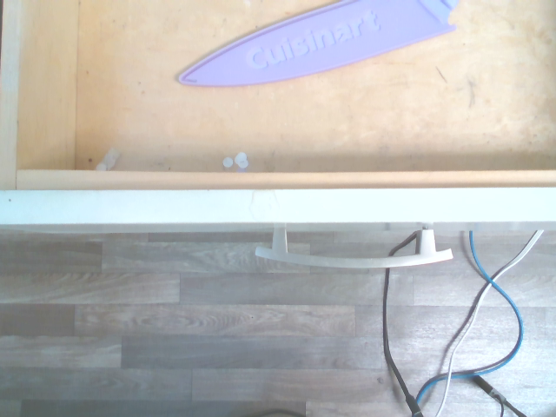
Relative to the camera, the spot at (x=57, y=387) sits at a depth of 1124 mm.
The spot at (x=9, y=210) is at a depth of 308 mm.
Along the camera's viewing axis, the spot at (x=501, y=319) is 1133 mm out.
Of the spot at (x=505, y=192) and the spot at (x=7, y=396), the one farther from the camera is the spot at (x=7, y=396).
The range from the camera to the spot at (x=89, y=289) is 1144 mm.
From where the picture was taken, the spot at (x=54, y=35) is about 382 mm away.
The segment joining the spot at (x=89, y=289) and the spot at (x=54, y=35) has a length of 858 mm.
